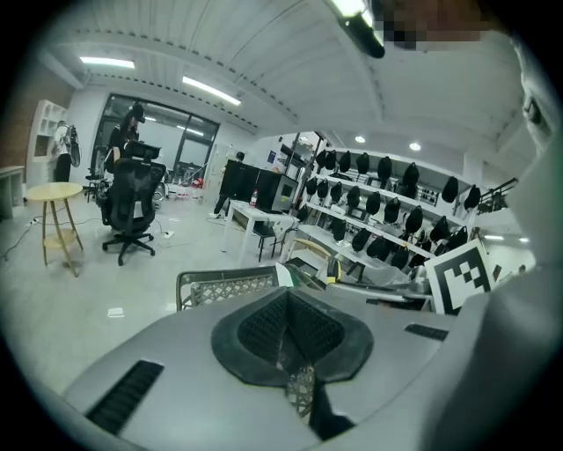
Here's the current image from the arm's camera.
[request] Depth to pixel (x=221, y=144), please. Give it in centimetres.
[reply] about 310.5 cm
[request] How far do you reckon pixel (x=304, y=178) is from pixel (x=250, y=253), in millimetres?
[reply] about 1480 mm
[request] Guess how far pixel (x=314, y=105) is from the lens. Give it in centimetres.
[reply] about 201.6 cm
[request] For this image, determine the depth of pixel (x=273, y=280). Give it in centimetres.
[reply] about 60.3 cm
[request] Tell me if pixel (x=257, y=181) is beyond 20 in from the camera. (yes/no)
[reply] yes
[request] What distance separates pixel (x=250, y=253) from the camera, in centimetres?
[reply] about 198.0 cm
